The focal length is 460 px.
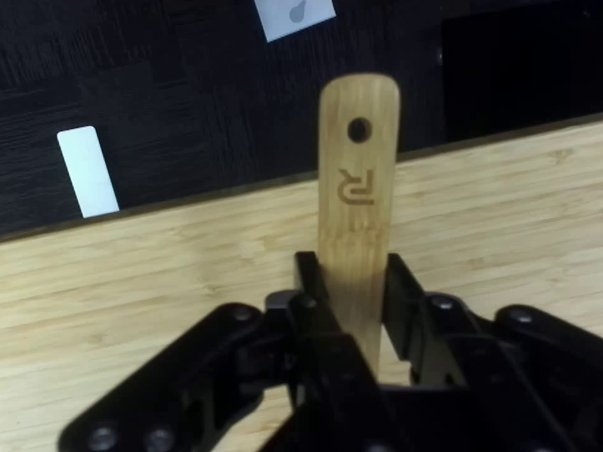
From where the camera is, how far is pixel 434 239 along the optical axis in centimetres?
23.8

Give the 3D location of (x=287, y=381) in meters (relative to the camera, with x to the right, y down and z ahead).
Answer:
(-0.004, 0.042, 0.125)

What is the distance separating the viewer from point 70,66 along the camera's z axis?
0.89 meters

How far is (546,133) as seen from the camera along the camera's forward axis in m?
0.23

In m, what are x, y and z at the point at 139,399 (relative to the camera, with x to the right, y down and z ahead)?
(-0.031, 0.034, 0.087)

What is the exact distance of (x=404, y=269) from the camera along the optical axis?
15.4 cm

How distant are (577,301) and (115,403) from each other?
257mm

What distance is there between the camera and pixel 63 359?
231 mm

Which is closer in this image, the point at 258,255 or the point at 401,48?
the point at 258,255

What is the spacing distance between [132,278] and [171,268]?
0.78 inches

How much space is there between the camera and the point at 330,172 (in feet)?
0.48

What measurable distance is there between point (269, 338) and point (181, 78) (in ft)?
2.98

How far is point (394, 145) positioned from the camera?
0.14m

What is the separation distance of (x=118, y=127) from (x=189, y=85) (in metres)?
0.17

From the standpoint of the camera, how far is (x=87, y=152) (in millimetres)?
955

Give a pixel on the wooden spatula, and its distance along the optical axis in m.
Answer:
(359, 157), 0.144 m

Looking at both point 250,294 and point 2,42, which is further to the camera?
point 2,42

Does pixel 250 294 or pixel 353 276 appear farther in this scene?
pixel 250 294
